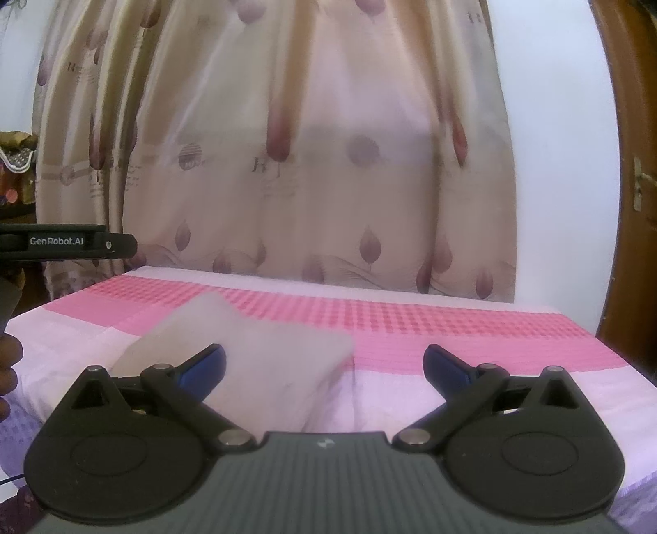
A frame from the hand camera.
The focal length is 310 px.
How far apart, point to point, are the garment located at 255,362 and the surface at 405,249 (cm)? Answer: Roughly 48.8 centimetres.
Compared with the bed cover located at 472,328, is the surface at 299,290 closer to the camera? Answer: Nope.
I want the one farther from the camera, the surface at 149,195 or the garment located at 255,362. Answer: The surface at 149,195.
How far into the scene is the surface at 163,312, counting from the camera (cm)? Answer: Roughly 51.1 centimetres.
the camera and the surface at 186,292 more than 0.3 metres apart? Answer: Yep.
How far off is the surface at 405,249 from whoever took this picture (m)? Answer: Roughly 0.730 metres.
